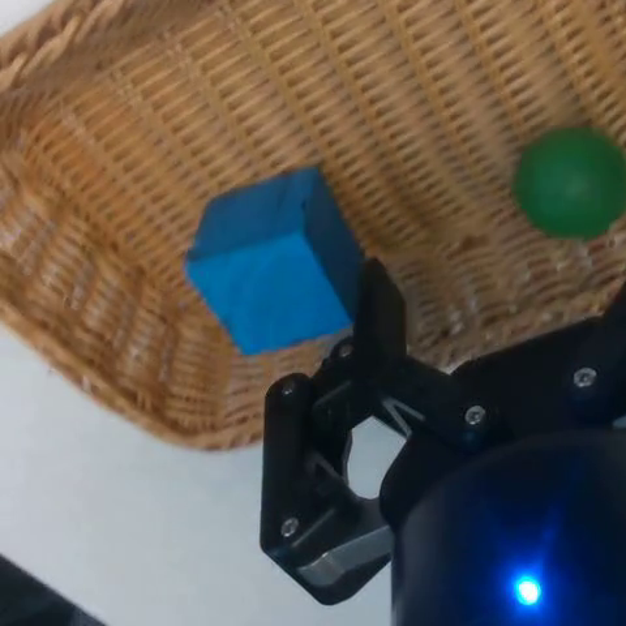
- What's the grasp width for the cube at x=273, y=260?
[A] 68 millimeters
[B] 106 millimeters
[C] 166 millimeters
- [A] 68 millimeters
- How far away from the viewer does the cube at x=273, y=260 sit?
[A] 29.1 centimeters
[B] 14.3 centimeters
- [A] 29.1 centimeters
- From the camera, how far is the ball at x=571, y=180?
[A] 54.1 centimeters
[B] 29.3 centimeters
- [B] 29.3 centimeters
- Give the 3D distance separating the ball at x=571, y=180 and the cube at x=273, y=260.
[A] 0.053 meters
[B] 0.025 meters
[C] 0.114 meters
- [C] 0.114 meters
